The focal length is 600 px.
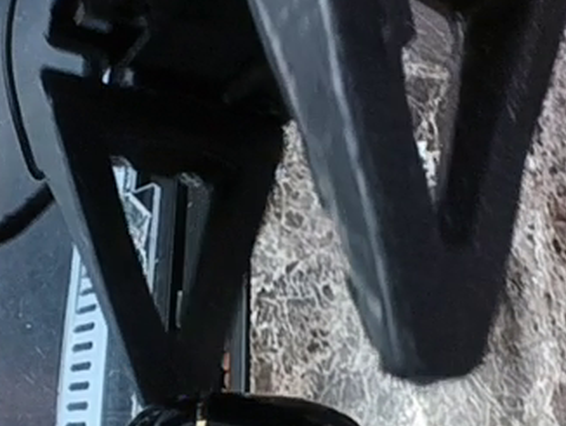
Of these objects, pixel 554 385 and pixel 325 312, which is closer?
pixel 554 385

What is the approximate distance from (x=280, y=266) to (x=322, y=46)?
199mm

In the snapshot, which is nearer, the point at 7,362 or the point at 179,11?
the point at 179,11

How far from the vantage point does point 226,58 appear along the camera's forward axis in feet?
0.429

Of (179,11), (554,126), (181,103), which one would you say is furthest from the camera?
(554,126)

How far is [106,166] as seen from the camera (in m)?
0.123

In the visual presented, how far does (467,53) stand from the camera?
0.090 metres

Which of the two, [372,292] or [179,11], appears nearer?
[372,292]

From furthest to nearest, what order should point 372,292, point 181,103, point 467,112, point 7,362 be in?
point 7,362, point 181,103, point 467,112, point 372,292

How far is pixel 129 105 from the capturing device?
13.2 cm

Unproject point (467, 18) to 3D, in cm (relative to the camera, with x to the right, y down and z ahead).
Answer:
(3.1, -3.2, 9.2)

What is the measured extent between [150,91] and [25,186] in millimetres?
311

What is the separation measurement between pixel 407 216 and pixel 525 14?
0.045m

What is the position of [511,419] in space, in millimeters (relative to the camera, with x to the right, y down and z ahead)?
(76, 67, 179)

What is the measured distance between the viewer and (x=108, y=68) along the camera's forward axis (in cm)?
13.6

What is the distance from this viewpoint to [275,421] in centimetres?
8.3

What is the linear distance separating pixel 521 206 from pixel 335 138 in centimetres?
16.5

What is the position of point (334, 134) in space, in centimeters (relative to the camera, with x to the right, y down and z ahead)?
(0.5, -0.8, 6.3)

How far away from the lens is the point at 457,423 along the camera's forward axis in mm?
189

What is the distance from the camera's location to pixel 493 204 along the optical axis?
0.245ft

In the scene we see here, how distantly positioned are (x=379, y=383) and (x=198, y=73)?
0.132 metres

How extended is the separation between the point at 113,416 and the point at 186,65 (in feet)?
0.668

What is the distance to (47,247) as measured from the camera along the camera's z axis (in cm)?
35.7
